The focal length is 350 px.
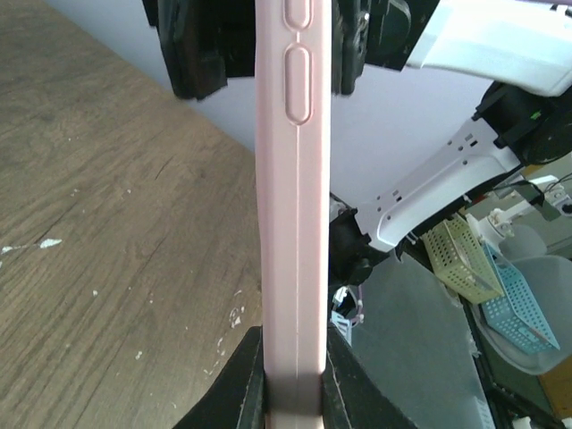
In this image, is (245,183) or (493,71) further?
(245,183)

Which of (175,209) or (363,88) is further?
(363,88)

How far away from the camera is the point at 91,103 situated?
0.519 metres

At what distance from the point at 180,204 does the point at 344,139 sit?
1.310 feet

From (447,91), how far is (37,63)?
0.693 metres

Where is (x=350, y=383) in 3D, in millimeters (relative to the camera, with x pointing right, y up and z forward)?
(11, -29, 60)

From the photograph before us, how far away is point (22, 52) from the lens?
496 mm

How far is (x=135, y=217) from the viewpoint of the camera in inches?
17.46

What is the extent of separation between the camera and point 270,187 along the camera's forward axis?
60 mm

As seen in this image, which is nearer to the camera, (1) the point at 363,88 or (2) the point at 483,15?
(2) the point at 483,15

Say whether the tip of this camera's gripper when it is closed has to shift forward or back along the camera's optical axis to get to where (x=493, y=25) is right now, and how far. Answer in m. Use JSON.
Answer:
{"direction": "forward", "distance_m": 0.166}

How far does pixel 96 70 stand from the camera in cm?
57.2

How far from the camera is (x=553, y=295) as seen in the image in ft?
3.512

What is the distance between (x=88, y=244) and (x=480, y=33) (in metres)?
0.421

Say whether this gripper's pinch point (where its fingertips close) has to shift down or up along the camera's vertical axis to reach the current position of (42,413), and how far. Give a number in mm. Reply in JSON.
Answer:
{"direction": "down", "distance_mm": 120}

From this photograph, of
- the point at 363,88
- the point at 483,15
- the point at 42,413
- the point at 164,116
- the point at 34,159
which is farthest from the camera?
the point at 363,88

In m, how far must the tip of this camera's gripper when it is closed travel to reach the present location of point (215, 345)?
0.343

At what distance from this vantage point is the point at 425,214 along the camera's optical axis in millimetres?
440

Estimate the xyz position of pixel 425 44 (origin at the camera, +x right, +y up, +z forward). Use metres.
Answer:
(0.098, 0.124, 0.249)

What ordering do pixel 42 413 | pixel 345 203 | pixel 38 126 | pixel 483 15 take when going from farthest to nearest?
pixel 345 203 > pixel 38 126 > pixel 42 413 > pixel 483 15

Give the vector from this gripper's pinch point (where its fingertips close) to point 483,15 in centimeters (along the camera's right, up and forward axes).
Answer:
(14.1, 18.3, 15.8)

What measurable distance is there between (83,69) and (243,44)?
1.746ft

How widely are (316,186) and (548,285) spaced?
134.1 cm

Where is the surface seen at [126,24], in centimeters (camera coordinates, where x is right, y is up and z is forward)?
(-31.0, 36.7, 65.8)

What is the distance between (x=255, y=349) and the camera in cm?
7.4

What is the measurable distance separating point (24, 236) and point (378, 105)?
2.040ft

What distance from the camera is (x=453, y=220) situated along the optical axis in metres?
1.147
